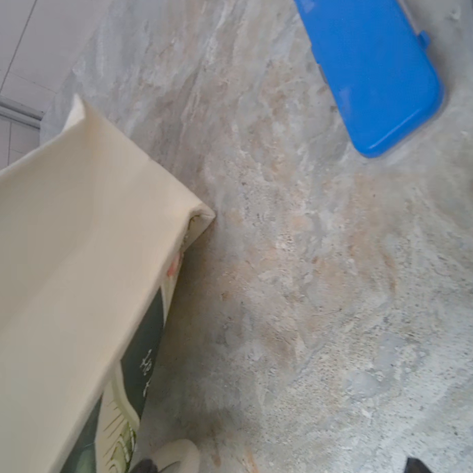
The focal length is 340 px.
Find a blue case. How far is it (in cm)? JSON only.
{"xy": [368, 48], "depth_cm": 19.9}
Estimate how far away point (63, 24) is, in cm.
55.0
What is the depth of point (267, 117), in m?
0.274
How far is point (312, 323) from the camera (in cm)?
22.7
